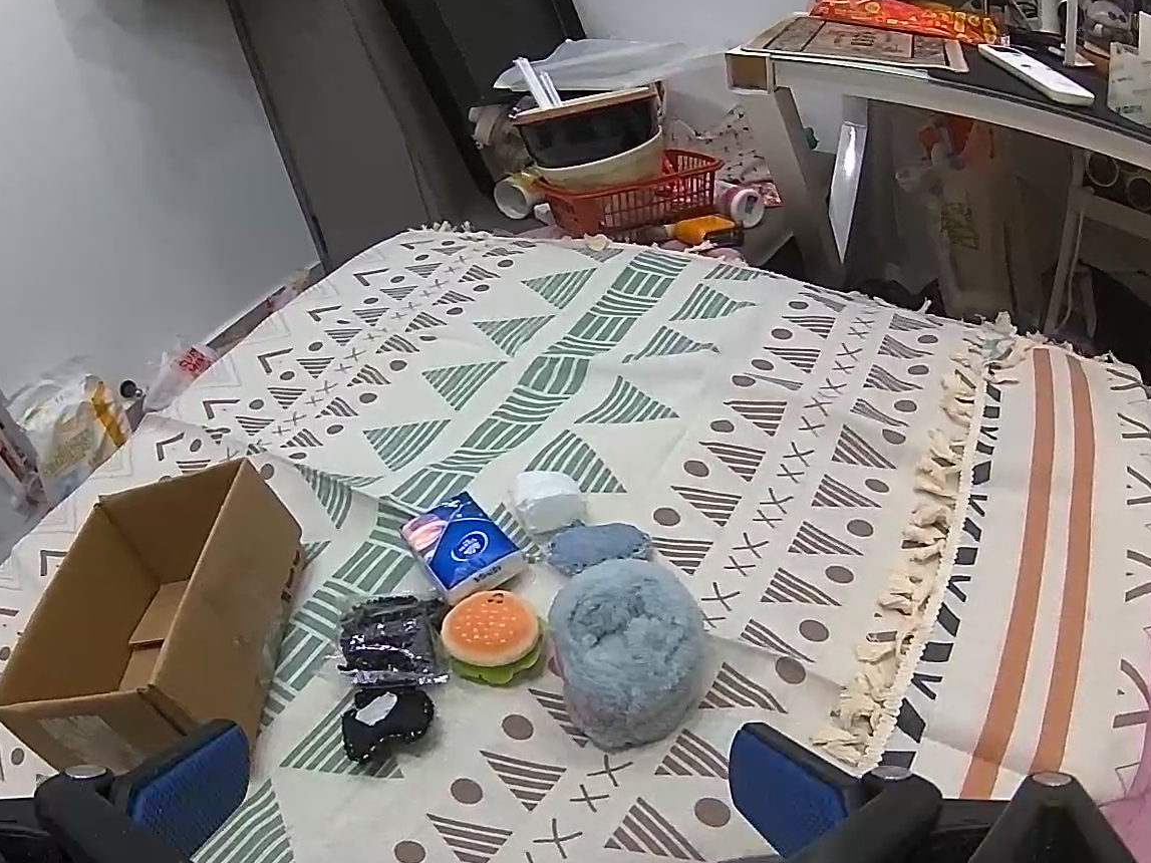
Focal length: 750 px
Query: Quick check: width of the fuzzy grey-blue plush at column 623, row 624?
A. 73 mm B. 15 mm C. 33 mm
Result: A.
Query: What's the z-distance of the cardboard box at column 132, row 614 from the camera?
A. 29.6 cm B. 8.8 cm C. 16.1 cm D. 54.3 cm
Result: D.
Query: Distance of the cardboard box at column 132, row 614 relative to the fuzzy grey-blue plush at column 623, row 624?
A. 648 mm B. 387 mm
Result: B.
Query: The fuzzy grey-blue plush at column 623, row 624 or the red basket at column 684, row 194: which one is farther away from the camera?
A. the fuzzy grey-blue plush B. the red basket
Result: B.
